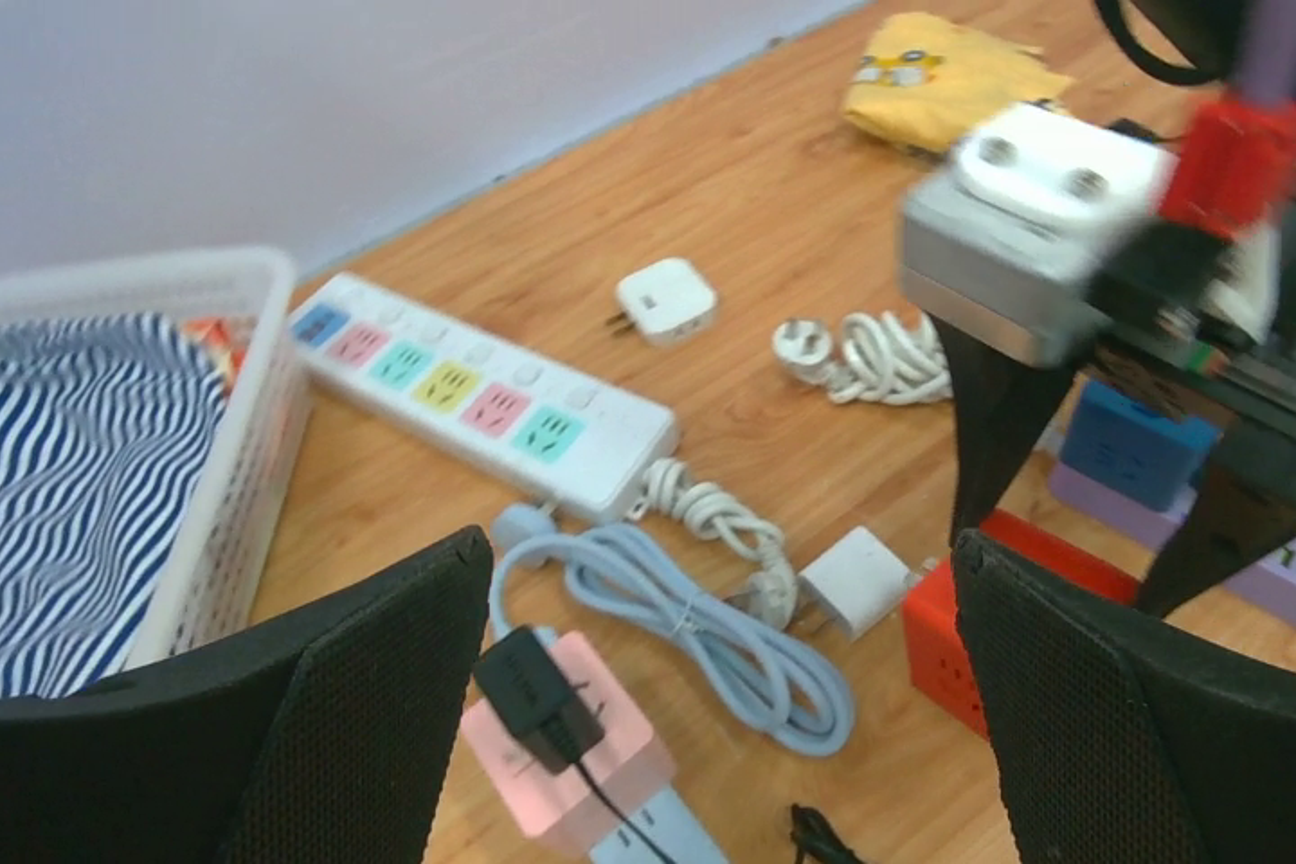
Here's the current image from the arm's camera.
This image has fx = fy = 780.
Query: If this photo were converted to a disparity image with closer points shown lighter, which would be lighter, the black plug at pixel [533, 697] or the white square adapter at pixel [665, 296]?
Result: The black plug.
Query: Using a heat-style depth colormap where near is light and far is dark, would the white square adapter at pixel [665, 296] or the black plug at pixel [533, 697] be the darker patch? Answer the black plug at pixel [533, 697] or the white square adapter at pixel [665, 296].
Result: The white square adapter.
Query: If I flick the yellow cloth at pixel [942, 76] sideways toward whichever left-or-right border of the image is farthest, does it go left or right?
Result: Left.
